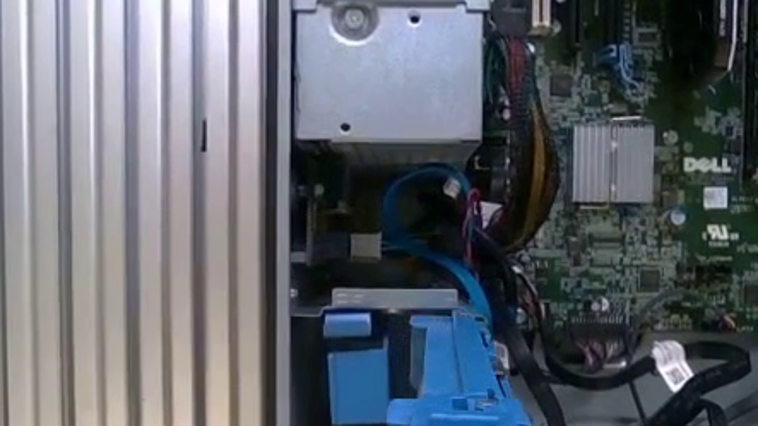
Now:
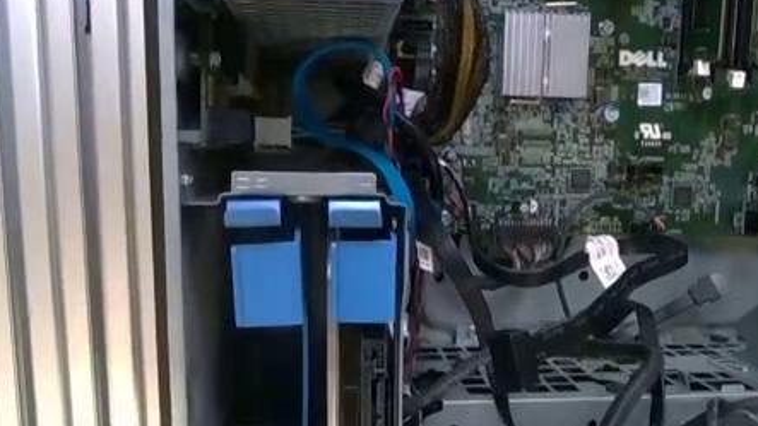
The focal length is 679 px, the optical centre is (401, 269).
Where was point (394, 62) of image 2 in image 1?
[472, 180]
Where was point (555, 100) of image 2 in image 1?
[623, 204]
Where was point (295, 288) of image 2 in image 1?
[382, 390]
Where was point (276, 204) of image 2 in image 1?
[368, 316]
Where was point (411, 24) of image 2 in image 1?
[487, 141]
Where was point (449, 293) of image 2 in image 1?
[523, 392]
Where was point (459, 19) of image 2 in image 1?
[531, 145]
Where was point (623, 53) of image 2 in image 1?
[688, 160]
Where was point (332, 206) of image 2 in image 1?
[417, 319]
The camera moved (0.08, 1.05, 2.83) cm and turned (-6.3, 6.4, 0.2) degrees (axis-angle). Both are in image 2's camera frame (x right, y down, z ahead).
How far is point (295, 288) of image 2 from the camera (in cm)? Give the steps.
Match in image 1: (382, 390)
Lens distortion: small
Corrected for the turn = (382, 390) rotated by (6.3, -6.4, -0.2) degrees = (307, 315)
Shift in y = 315 − 288 = 27 px
Pixels from centre = 315 − 269 = 46 px
Depth = (focal length × move down − pixels from centre × move ahead) / shift = (679 × 1.05 − 46 × 2.83) / 27 = (712.95 − 130.18) / 27 = 582.77 / 27 = 21.6 cm
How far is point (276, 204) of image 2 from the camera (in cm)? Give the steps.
Match in image 1: (368, 316)
Lens distortion: small
Corrected for the turn = (368, 316) rotated by (6.3, -6.4, -0.2) degrees = (291, 242)
Shift in y = 242 − 204 = 38 px
Pixels from centre = 242 − 269 = -27 px
Depth = (focal length × move down − pixels from centre × move ahead) / shift = (679 × 1.05 − (-27) × 2.83) / 38 = (712.95 − (-76.41)) / 38 = 789.36 / 38 = 20.8 cm
